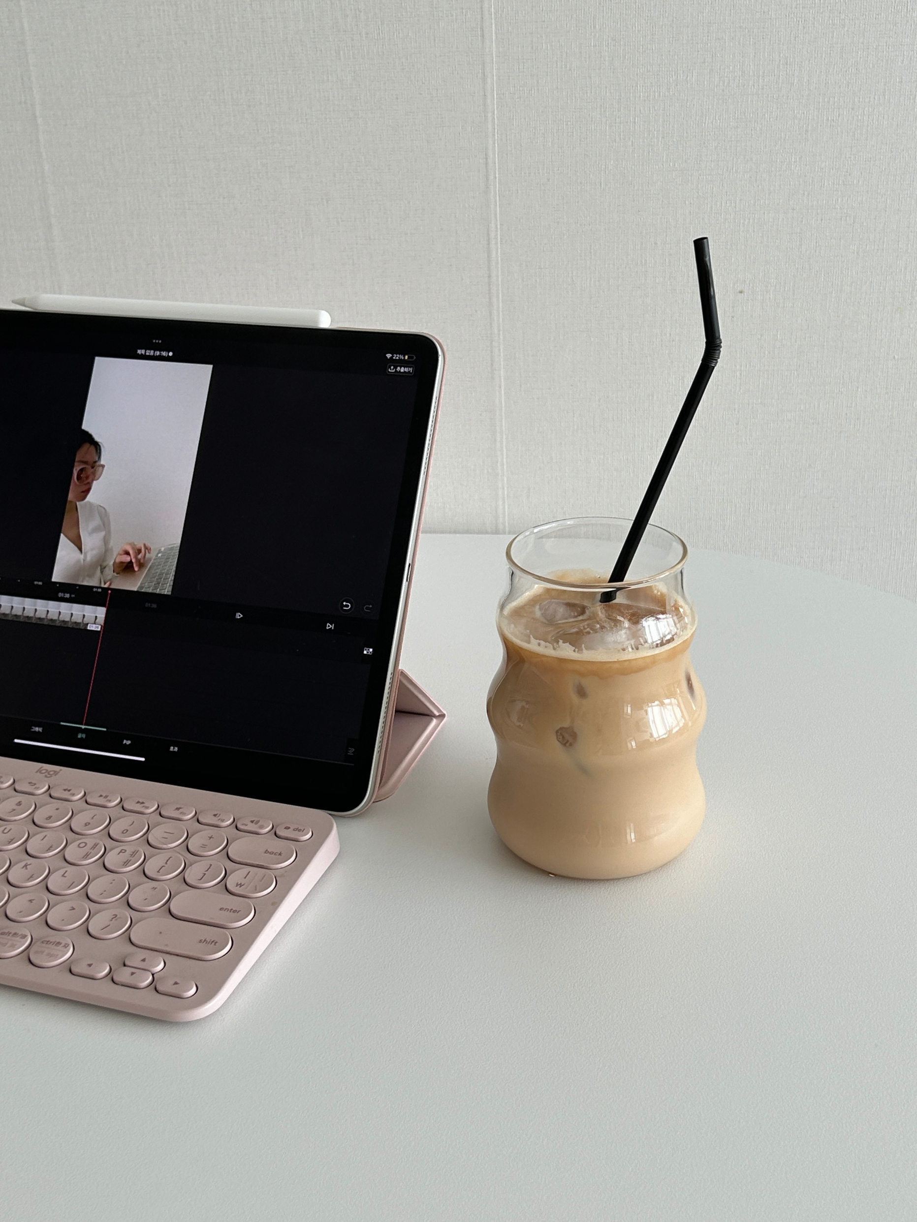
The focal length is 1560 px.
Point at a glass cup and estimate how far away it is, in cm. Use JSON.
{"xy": [594, 704], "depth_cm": 55.4}
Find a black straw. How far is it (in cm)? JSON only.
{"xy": [682, 415], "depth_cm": 53.9}
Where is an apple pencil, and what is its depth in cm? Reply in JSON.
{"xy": [177, 311], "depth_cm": 66.2}
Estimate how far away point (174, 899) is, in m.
0.55
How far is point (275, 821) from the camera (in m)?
0.59
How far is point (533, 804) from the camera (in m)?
0.57
